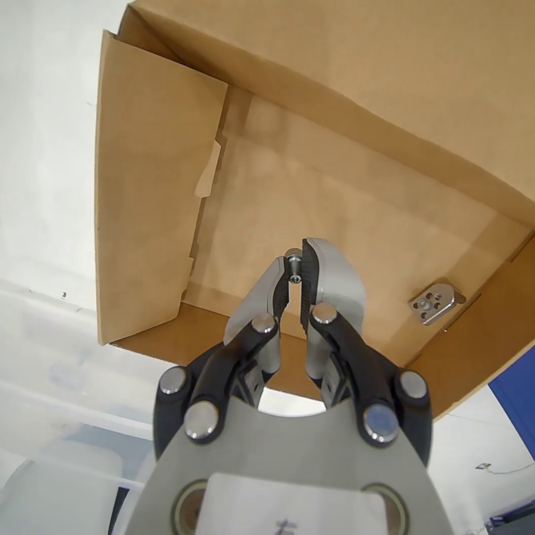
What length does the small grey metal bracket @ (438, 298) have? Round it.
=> 0.04 m
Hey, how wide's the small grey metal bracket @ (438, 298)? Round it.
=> 0.03 m
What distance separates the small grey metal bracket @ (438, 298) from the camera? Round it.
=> 0.23 m
